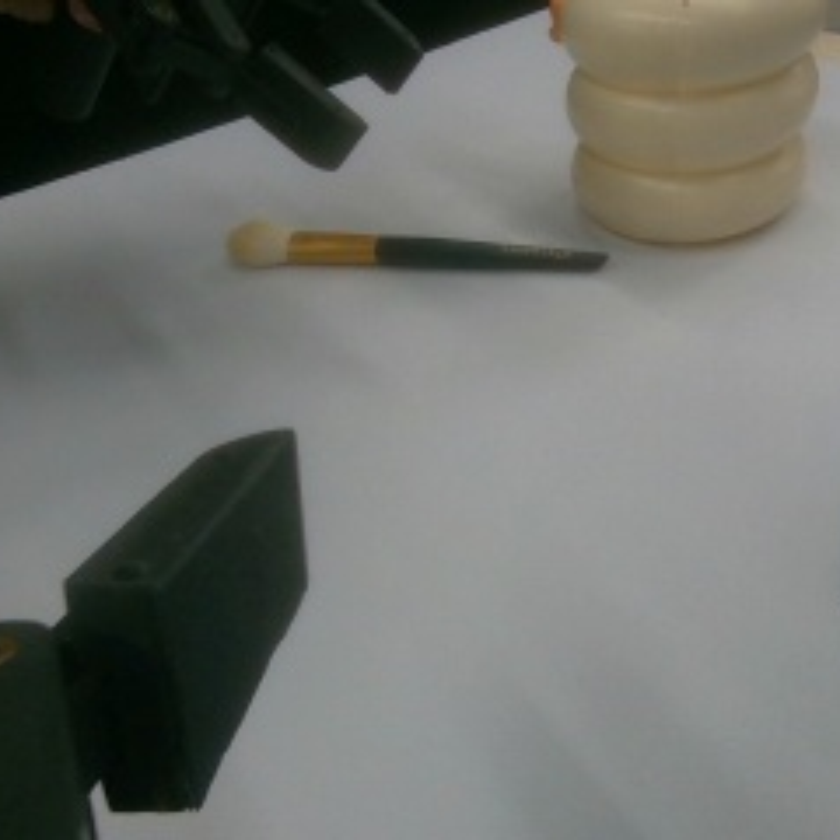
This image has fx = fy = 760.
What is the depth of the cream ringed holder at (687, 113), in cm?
29.6
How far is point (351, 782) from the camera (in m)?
0.179
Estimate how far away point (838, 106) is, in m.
0.404
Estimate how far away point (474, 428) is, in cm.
26.0
